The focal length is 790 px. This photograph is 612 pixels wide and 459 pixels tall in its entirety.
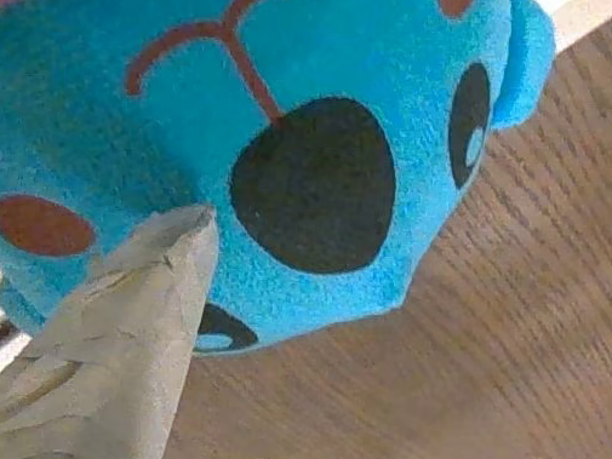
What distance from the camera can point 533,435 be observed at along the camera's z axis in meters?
0.462

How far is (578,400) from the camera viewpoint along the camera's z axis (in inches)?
17.78

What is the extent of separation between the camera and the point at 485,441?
0.459m

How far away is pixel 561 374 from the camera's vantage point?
17.36 inches

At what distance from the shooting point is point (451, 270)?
15.31 inches

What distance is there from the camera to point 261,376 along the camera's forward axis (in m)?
0.424

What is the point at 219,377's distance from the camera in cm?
42.0

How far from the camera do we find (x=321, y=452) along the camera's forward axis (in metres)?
0.451
